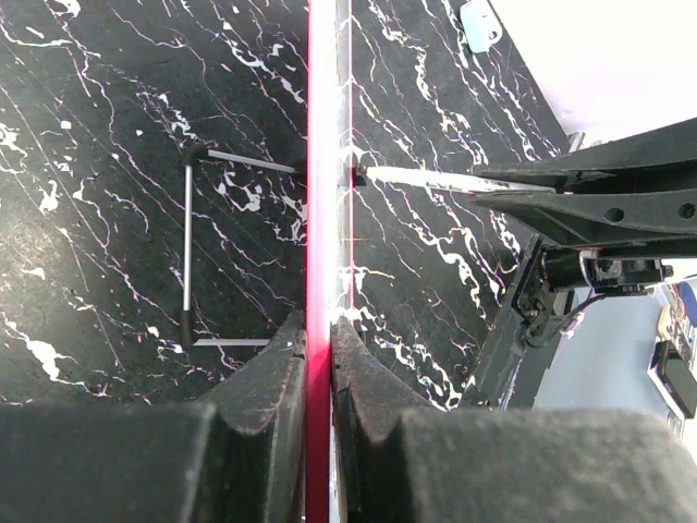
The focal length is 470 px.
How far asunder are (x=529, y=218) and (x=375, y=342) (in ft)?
0.672

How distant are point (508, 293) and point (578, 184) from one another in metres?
0.333

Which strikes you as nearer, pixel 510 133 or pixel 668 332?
pixel 510 133

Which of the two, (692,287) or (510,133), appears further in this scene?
(692,287)

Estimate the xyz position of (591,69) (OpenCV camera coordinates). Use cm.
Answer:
(36.2, -28.6, 71.6)

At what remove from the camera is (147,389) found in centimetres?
31.6

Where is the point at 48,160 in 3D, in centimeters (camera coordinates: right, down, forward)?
(-19.7, -6.6, 29.7)

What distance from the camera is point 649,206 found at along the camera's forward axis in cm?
25.2

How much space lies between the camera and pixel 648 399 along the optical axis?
847mm

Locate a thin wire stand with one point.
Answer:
(187, 251)

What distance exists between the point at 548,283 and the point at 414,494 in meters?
0.680

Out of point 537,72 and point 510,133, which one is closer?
point 510,133

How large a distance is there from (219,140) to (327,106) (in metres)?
0.275

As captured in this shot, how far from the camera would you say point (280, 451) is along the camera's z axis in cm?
6.3

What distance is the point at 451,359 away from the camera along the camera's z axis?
0.525m

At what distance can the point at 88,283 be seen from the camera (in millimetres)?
302

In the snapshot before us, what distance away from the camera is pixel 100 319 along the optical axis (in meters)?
0.304

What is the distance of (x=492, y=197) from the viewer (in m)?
0.293
